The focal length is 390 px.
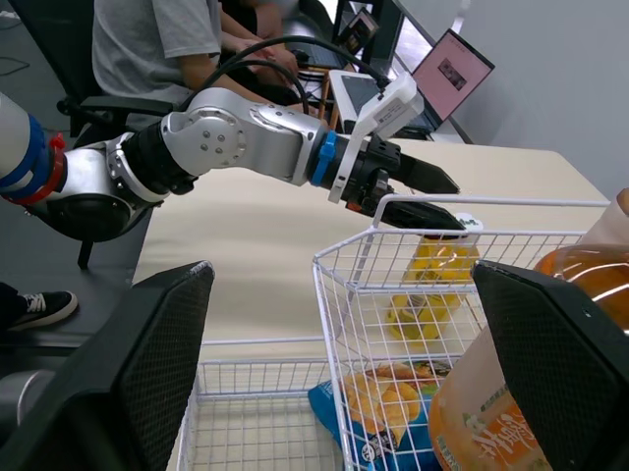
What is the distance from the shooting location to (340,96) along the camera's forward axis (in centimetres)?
125.9

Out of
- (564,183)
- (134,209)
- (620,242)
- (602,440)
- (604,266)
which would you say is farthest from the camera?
(564,183)

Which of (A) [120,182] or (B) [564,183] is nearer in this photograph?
(A) [120,182]

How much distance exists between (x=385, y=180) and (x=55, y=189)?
0.279 m

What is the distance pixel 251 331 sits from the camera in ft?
1.318

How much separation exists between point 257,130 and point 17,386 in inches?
12.21

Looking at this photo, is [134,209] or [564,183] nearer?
[134,209]

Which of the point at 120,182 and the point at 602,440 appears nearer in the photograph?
the point at 602,440

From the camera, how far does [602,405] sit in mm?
60

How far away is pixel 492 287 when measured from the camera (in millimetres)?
96

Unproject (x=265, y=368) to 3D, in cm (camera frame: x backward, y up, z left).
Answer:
(-37.4, -12.7, 4.6)

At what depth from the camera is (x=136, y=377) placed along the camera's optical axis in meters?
0.060

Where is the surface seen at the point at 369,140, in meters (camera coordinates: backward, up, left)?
(-0.325, 0.082, -0.047)

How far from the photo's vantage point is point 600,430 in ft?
0.200

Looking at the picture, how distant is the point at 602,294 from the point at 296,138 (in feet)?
0.816

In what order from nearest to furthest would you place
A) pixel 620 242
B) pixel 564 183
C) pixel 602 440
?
pixel 602 440 → pixel 620 242 → pixel 564 183

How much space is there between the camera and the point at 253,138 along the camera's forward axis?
0.326m

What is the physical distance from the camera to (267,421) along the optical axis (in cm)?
34.1

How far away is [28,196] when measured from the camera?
31.3 cm

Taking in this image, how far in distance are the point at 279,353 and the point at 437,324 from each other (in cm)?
16.2

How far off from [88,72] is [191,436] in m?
1.066

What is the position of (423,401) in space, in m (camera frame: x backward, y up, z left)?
(-0.273, -0.117, -0.078)

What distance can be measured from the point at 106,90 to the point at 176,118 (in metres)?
0.847
